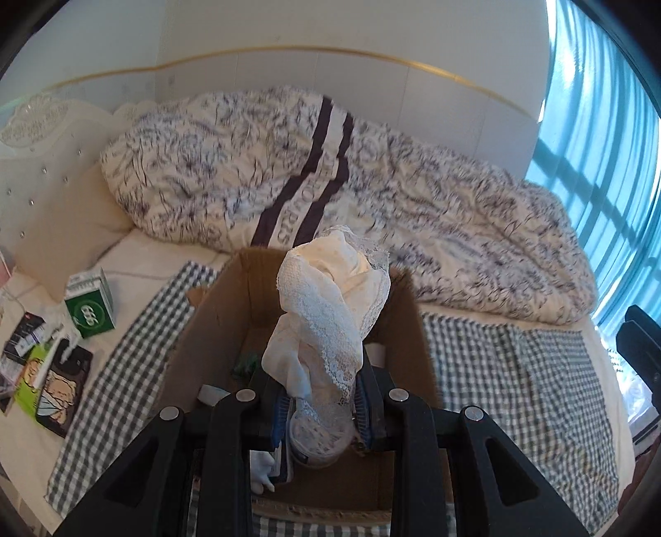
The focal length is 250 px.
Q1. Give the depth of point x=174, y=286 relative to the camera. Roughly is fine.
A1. 42 centimeters.

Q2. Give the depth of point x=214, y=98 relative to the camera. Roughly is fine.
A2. 57 centimeters.

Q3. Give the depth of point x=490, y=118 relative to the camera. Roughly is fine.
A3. 77 centimeters.

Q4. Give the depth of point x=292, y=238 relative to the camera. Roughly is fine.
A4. 49 centimeters.

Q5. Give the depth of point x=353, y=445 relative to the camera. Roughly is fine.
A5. 25 centimeters.

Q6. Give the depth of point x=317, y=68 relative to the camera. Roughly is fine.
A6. 80 centimeters.

